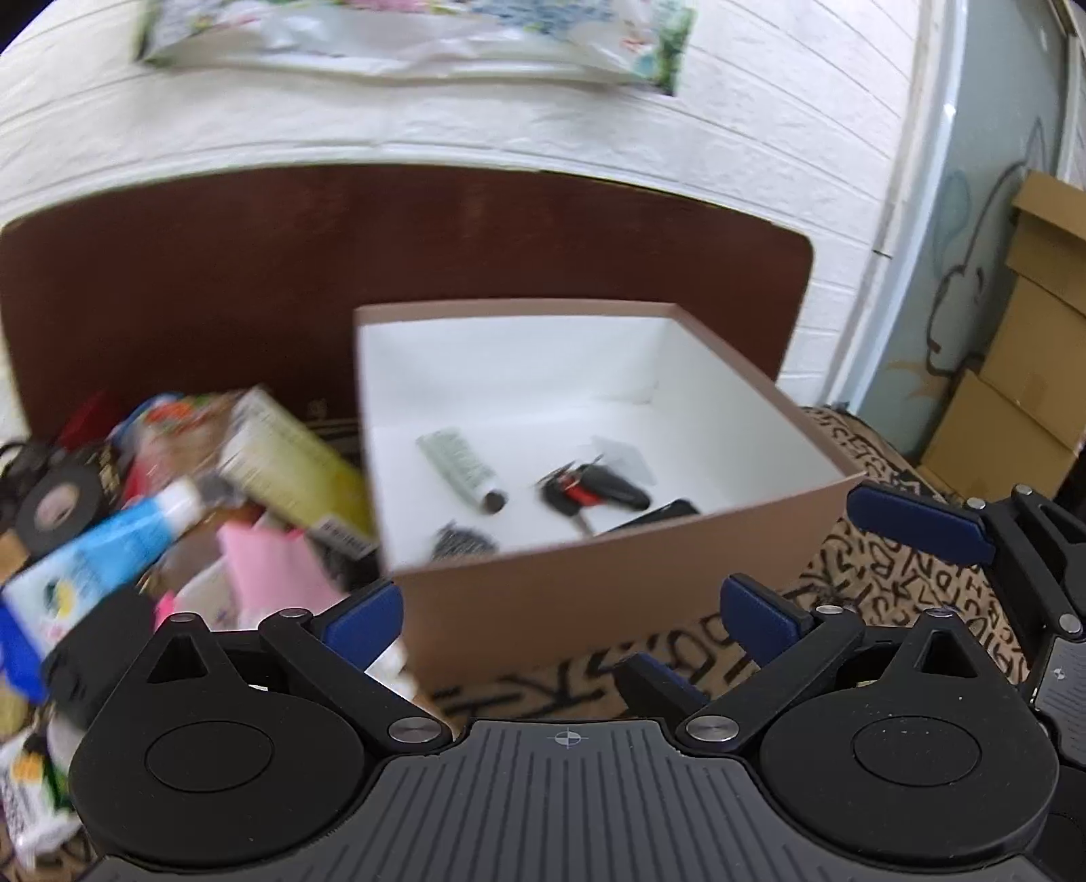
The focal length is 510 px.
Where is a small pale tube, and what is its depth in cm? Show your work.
Position in the image: (455, 465)
Edges: (447, 484), (479, 456)
Size in pixels = √((479 − 447)² + (484 − 456)²) = 43 px
Real size ≈ 3.5 cm
Depth = focal length × real size ÷ size in pixels = 510 × 3.5 ÷ 43 = 41.5 cm
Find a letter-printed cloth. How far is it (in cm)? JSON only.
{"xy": [875, 590], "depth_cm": 38.4}
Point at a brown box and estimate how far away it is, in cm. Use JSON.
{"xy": [611, 583], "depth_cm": 24.8}
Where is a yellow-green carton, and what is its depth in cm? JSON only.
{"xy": [292, 467], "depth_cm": 28.1}
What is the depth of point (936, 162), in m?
0.524
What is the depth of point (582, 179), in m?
0.384
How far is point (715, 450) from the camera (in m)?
0.454
